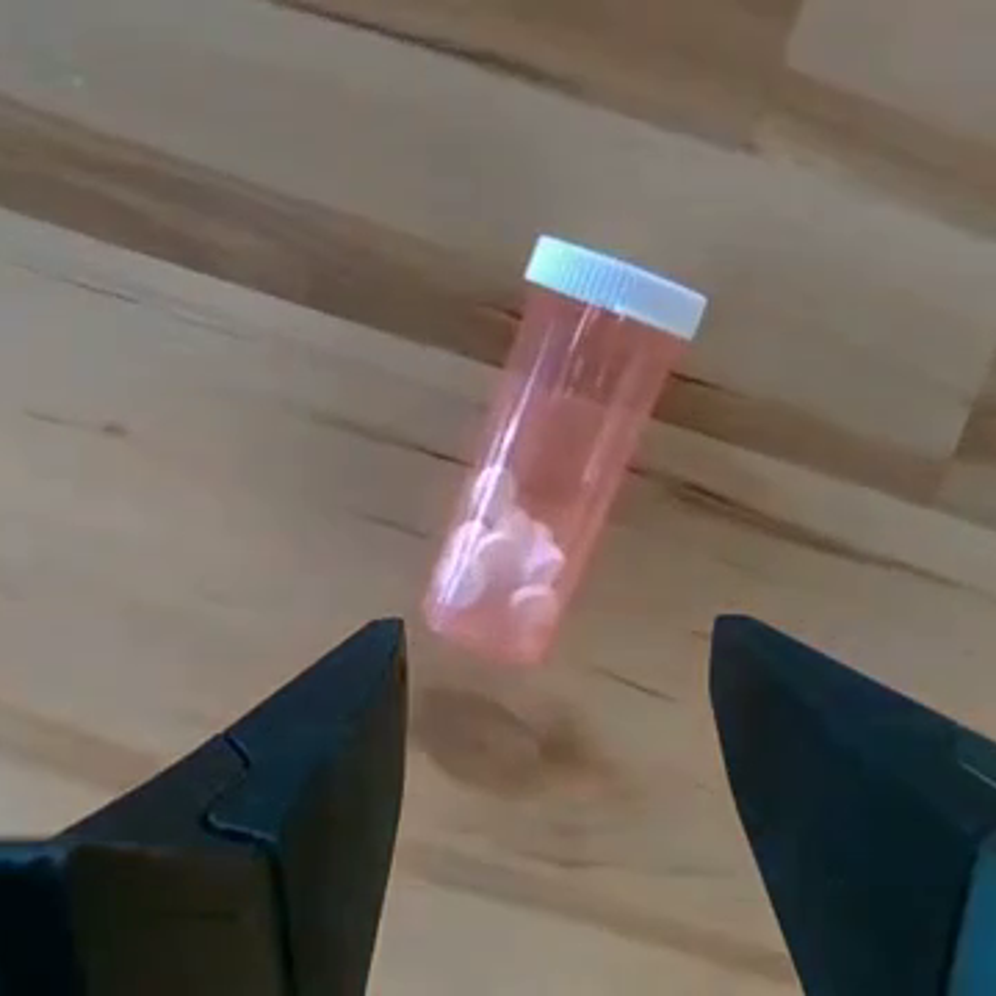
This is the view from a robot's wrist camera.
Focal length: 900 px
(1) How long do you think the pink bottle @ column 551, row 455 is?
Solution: That's around 6.8 cm.
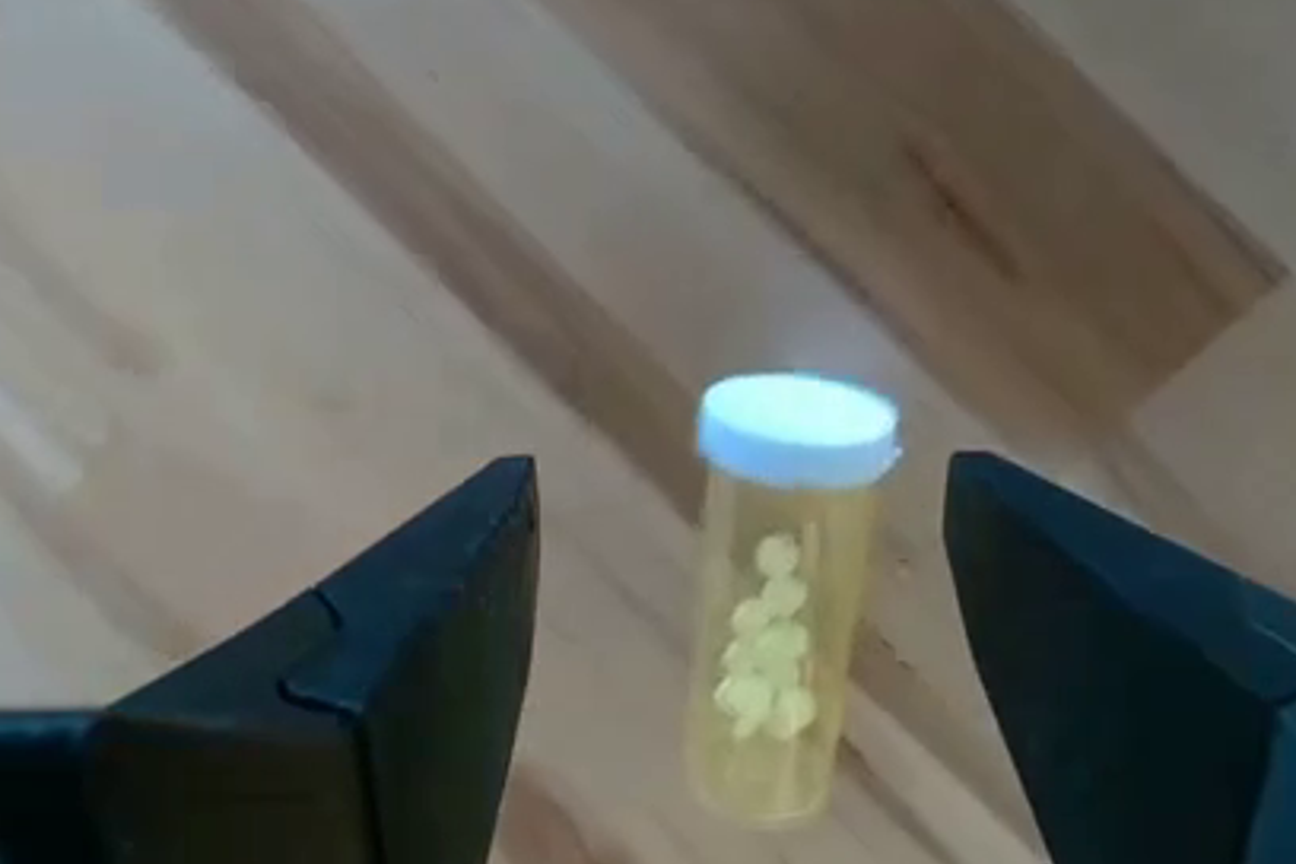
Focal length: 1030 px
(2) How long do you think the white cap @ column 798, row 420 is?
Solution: That's around 2.9 cm.
